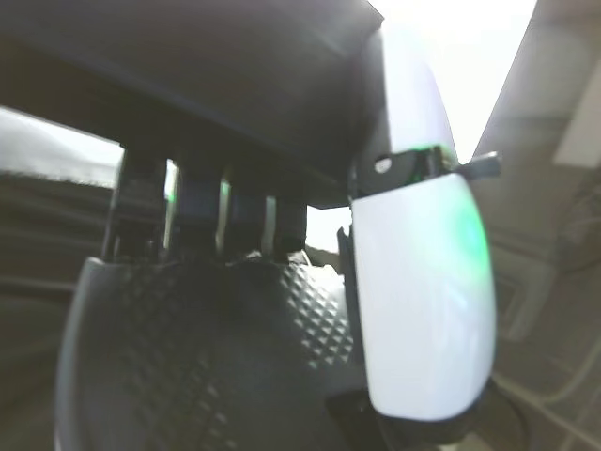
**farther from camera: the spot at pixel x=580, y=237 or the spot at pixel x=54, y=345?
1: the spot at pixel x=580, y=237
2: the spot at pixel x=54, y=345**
1: the spot at pixel x=580, y=237

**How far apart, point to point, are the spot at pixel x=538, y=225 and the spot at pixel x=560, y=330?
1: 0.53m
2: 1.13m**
1: 0.53m

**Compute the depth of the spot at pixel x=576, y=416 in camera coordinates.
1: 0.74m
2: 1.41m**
2: 1.41m

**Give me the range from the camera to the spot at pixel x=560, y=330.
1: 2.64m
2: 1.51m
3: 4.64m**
2: 1.51m

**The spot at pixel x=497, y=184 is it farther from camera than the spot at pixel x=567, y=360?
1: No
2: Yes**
2: Yes

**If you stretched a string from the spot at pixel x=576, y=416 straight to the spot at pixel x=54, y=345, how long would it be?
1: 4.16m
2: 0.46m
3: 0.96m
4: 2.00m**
4: 2.00m

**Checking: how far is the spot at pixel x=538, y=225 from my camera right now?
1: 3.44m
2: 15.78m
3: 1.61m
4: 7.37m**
3: 1.61m

